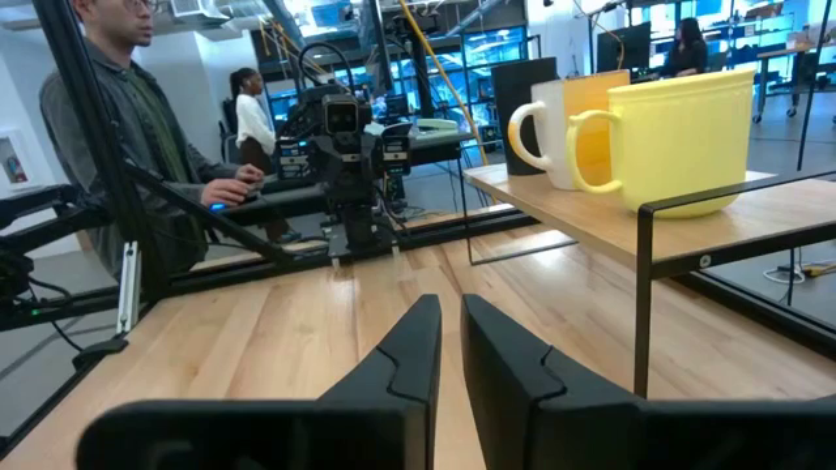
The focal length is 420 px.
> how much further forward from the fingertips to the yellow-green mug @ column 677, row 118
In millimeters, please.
177 millimeters.
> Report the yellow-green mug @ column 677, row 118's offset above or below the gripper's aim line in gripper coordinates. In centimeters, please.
Up: 3.5 centimeters.
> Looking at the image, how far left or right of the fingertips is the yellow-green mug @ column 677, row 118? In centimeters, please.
Right: 15.6 centimeters.
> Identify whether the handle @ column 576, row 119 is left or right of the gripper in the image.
Right.
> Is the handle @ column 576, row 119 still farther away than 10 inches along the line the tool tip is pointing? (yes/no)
No.
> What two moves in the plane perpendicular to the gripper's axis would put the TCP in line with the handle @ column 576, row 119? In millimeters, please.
Right: 103 millimeters, then up: 32 millimeters.
